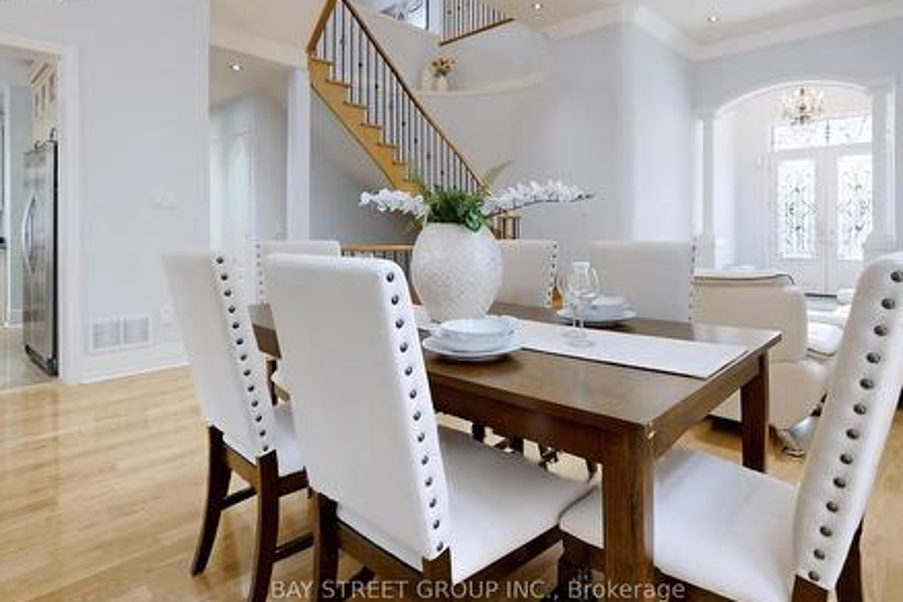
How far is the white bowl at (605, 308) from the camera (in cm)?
174.5
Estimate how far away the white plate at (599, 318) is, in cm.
174.3
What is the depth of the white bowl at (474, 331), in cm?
131.5
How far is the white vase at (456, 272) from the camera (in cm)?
157.3
